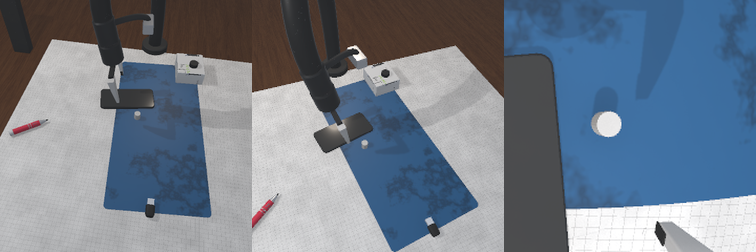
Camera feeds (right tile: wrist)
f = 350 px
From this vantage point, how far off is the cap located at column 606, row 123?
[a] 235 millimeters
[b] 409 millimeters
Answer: [a] 235 millimeters
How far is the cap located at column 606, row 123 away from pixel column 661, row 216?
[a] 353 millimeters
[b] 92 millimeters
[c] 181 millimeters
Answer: [b] 92 millimeters
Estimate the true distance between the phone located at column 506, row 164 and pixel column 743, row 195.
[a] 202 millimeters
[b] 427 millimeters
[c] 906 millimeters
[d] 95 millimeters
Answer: [a] 202 millimeters
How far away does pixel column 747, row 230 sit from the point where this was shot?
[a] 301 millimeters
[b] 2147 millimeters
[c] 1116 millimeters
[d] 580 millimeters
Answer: [a] 301 millimeters
